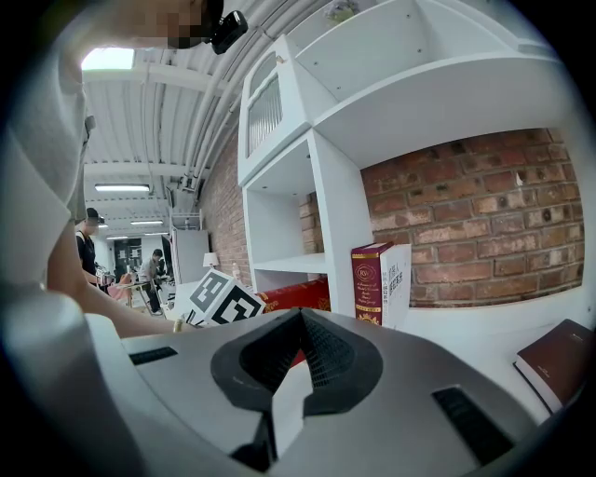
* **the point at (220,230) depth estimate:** 167.3 cm
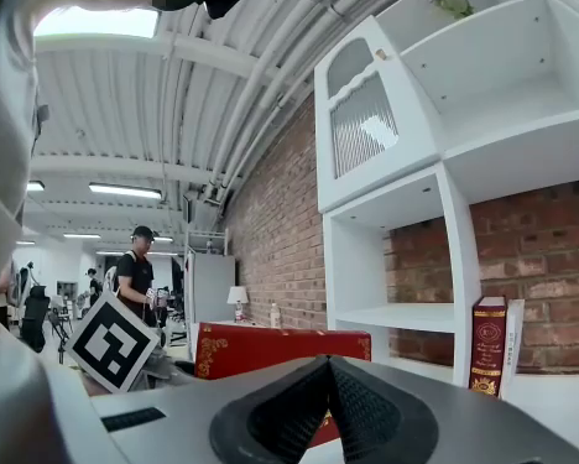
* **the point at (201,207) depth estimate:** 355.1 cm
